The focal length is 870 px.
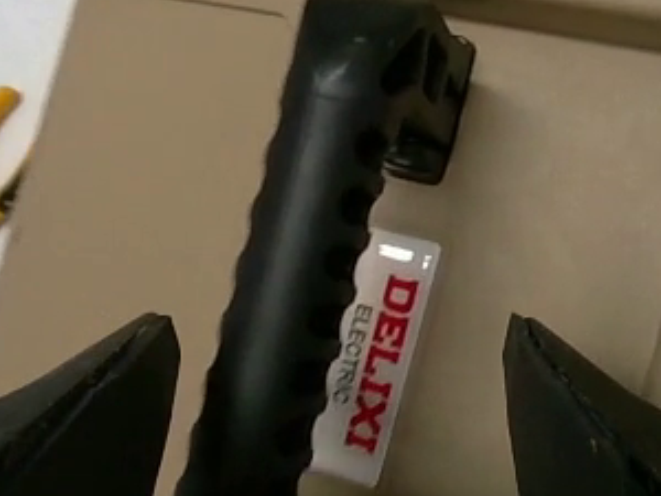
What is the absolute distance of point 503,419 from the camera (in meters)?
0.194

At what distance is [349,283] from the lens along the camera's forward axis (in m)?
0.161

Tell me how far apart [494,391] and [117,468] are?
0.101 metres

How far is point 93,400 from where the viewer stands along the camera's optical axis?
11.0 cm

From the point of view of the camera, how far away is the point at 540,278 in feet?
0.640

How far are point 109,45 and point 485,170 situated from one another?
0.343ft

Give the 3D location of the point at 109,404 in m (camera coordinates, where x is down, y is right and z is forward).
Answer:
(0.021, -0.029, 0.117)

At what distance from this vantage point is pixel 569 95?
0.198 meters

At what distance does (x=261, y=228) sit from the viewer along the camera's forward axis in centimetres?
15.7

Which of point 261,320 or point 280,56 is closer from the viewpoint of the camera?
point 261,320

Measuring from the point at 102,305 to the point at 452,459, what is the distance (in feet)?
0.310

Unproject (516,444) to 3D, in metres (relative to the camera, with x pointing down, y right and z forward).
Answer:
(0.033, 0.032, 0.145)

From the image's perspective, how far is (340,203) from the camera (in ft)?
0.517

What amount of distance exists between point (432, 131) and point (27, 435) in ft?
0.388

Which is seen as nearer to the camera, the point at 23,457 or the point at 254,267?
the point at 23,457

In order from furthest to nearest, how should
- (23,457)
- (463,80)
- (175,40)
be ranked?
(175,40)
(463,80)
(23,457)

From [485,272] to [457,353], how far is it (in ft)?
0.066

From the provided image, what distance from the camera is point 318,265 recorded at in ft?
0.509

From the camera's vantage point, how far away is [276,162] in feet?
0.517

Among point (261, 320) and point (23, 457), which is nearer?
point (23, 457)

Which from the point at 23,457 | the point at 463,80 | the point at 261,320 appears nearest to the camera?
the point at 23,457

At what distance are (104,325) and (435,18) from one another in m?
0.112

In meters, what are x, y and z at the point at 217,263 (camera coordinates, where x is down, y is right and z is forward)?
(0.004, -0.027, 0.208)
